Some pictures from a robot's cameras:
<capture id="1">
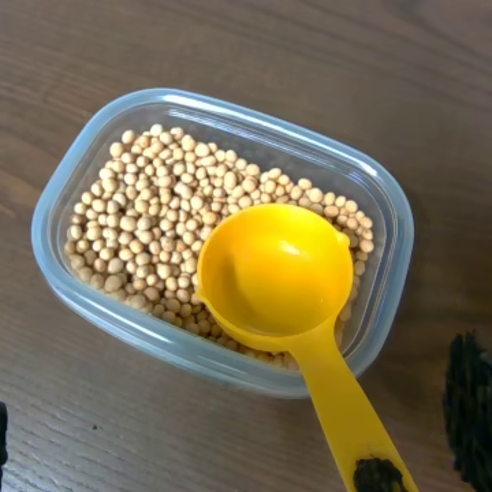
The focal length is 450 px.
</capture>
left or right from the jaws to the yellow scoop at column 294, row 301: right
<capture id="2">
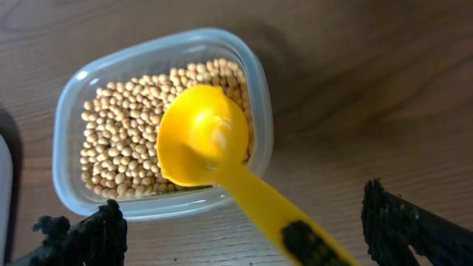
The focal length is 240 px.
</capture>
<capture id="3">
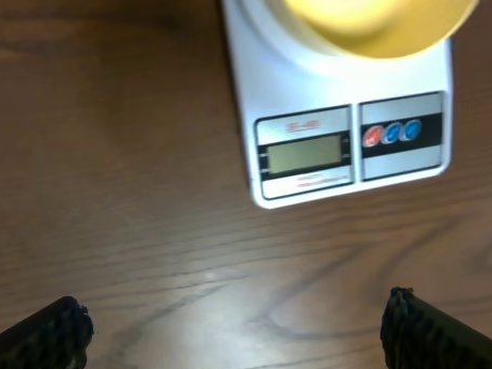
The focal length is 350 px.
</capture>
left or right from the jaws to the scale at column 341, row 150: right
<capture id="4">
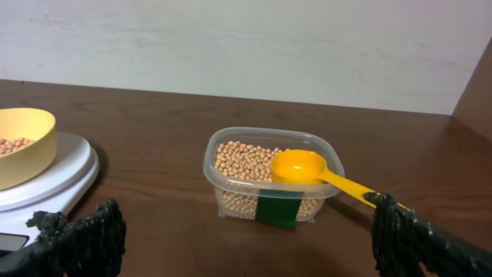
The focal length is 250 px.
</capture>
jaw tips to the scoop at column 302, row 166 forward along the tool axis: 20.2 centimetres
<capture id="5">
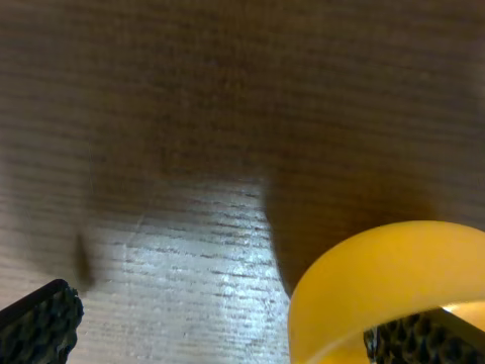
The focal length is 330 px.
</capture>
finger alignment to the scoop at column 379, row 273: 3.4 centimetres right; 2.5 centimetres up
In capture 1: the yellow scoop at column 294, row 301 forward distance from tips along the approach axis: 10.6 centimetres
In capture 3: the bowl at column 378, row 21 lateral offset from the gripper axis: 8.6 centimetres right
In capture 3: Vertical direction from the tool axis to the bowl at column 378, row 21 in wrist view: up
